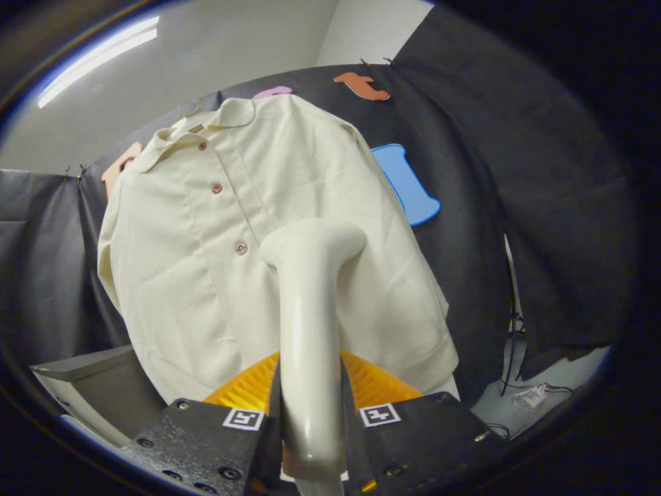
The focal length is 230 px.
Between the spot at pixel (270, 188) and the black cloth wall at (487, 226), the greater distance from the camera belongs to the black cloth wall at (487, 226).
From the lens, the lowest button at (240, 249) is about 237 mm away.
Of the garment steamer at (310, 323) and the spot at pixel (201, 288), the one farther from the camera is the spot at pixel (201, 288).
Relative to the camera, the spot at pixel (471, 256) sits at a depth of 591 mm.
